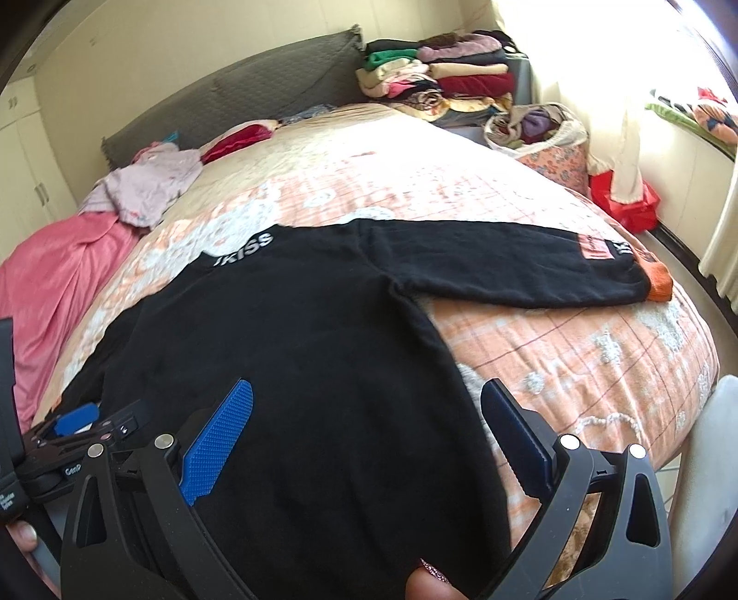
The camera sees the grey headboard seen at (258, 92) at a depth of 145.0 centimeters.
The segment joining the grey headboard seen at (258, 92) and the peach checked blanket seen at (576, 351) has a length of 215.9 centimeters.
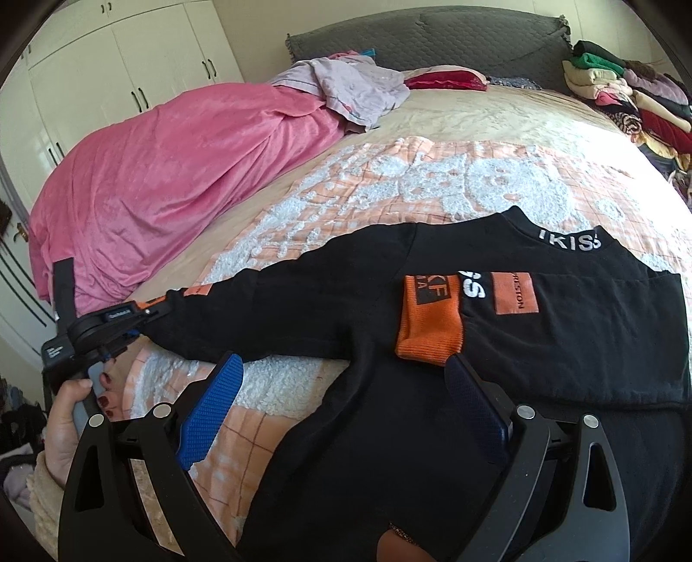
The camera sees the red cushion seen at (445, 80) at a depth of 101.5 centimeters.
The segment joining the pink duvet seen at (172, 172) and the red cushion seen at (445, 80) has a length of 136.5 centimeters.
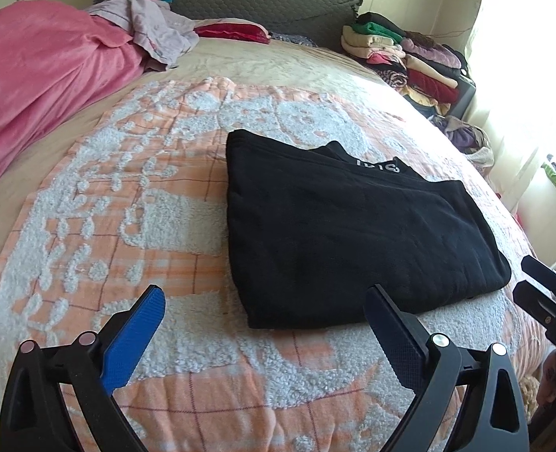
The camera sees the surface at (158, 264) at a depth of 18.9 centimeters.
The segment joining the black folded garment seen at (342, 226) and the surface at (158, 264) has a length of 17.2 centimeters.
